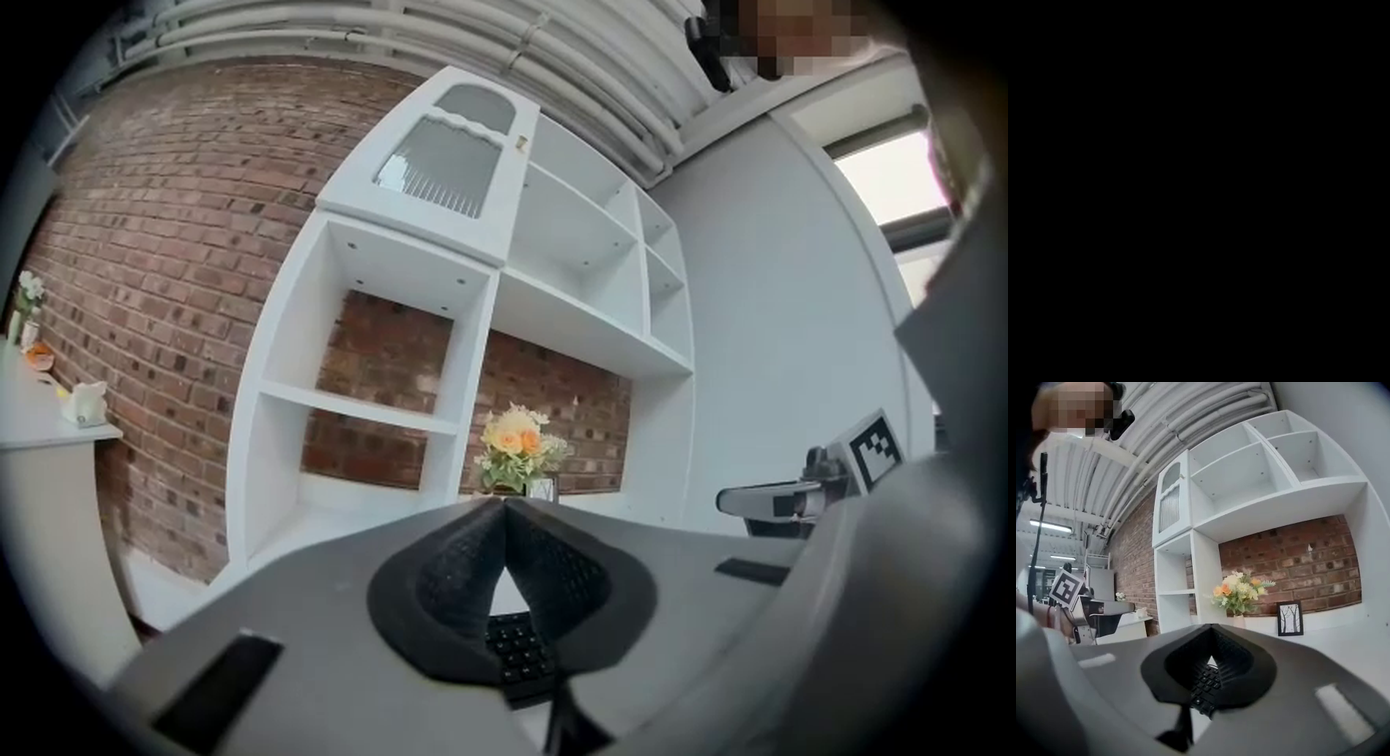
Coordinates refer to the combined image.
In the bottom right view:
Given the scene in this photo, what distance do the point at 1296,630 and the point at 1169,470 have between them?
3.759 ft

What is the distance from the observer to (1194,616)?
68.2cm

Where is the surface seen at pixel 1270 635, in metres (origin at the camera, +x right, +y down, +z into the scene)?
(0.295, 0.296, 0.397)

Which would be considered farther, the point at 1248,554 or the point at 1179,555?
the point at 1179,555

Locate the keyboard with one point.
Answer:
[1204,685]

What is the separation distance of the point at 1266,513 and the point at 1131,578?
173.8cm

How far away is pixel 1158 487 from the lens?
0.654 m

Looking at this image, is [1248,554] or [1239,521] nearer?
[1239,521]

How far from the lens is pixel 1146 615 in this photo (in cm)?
106.1

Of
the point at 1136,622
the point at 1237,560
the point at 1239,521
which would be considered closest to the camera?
the point at 1239,521

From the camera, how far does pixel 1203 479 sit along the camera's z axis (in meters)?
0.491

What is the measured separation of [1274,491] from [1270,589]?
518mm

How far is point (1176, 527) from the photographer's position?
46.5cm

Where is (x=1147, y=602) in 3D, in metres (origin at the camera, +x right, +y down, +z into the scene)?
(-0.626, 0.379, 1.172)

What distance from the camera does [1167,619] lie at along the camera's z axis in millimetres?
555

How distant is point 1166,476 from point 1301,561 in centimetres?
95.0

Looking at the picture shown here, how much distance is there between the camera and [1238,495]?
560mm

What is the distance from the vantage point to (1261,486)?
0.482 m
